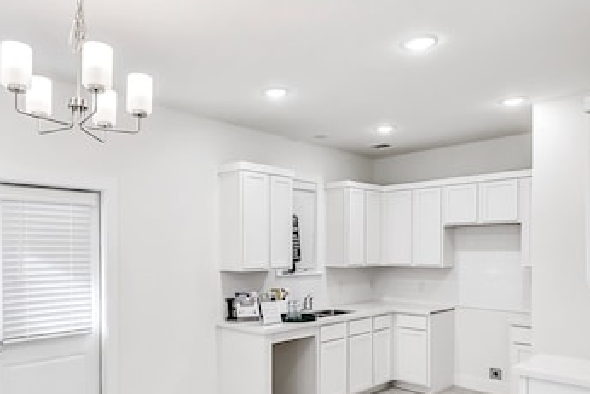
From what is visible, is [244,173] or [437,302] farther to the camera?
[437,302]

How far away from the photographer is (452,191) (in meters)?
5.45

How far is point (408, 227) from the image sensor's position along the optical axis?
574cm

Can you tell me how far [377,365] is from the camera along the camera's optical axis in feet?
16.6

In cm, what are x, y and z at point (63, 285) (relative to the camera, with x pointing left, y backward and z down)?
(163, -335, 62)

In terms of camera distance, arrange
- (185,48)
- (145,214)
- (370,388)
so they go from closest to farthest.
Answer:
(185,48)
(145,214)
(370,388)

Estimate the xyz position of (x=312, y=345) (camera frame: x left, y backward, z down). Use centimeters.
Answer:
(-15, -439, 133)

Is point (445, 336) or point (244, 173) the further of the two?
point (445, 336)

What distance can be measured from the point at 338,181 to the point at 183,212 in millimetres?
2121

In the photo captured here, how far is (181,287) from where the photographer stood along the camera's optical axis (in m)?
4.04

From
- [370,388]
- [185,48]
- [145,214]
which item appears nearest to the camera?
[185,48]

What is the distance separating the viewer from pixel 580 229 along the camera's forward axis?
3.83 meters

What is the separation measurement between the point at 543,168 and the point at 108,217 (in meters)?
3.29

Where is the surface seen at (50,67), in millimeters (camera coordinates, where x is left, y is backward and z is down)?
(1571, -3196, -819)

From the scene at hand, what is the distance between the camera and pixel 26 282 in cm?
317

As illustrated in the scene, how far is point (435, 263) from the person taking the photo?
5.51 m

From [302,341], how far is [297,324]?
36cm

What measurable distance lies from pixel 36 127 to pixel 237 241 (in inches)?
70.6

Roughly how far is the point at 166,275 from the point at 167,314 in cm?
32

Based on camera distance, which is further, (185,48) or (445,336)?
(445,336)

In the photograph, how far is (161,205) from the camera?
13.0 ft

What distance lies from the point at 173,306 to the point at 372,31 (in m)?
2.50

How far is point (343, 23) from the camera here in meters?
2.77
